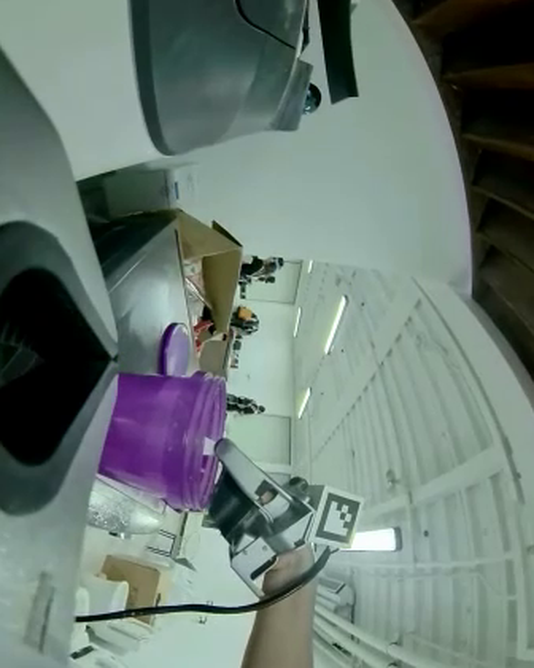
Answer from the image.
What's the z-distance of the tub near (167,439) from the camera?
0.20 m.

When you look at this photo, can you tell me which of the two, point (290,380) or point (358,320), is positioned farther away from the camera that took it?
Point (290,380).

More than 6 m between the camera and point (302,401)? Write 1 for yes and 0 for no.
0

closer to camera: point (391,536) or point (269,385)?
Point (391,536).

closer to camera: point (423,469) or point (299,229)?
Point (299,229).

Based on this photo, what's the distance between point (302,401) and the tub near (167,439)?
4.75 m.

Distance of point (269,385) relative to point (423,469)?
3.29 m.

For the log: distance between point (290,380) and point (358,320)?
1.92 m.

